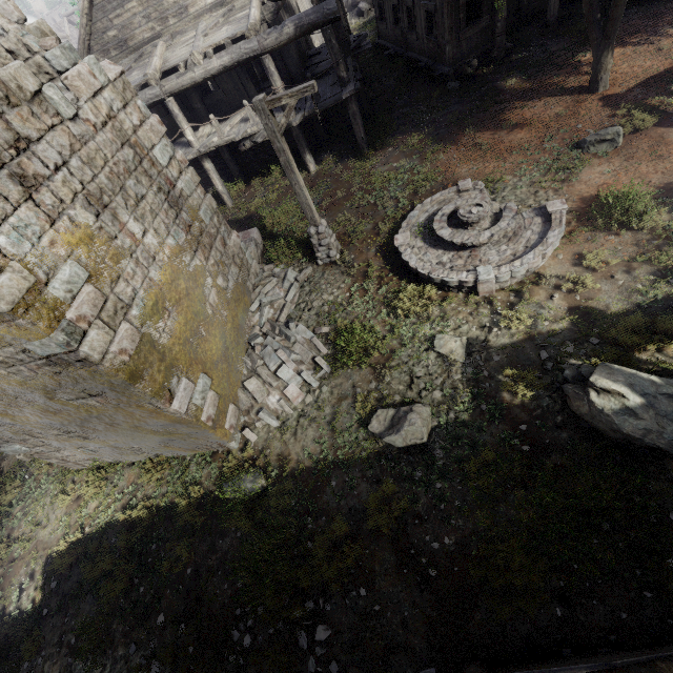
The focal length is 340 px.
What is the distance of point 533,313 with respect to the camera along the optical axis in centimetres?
750

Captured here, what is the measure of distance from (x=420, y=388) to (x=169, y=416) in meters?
5.43

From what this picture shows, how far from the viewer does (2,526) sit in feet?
33.4

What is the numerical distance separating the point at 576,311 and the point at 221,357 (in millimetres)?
8270

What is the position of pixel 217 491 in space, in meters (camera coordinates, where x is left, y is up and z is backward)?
(2.87, -3.72, -8.08)

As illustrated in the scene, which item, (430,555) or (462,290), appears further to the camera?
(462,290)

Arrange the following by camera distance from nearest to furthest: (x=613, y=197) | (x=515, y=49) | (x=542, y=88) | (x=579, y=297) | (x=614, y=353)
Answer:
(x=614, y=353), (x=579, y=297), (x=613, y=197), (x=542, y=88), (x=515, y=49)

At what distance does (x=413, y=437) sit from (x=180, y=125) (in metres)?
14.9

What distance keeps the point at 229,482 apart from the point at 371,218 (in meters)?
9.08

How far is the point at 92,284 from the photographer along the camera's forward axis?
563 centimetres

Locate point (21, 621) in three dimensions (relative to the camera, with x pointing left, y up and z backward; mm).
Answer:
(7568, -6860, -8086)

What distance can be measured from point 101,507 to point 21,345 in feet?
20.4

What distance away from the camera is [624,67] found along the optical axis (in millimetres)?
11070

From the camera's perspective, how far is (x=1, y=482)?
11.3m

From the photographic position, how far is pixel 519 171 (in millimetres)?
10211

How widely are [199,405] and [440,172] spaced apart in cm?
1064

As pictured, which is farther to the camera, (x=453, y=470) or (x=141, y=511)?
(x=141, y=511)

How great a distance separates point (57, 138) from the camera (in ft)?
18.2

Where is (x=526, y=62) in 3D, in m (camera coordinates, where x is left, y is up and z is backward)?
(-7.64, 11.03, -13.55)

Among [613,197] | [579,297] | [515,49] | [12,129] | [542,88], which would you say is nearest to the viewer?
[12,129]

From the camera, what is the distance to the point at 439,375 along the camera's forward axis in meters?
7.57

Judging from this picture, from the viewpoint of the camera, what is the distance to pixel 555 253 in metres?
8.20

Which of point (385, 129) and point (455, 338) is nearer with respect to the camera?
point (455, 338)
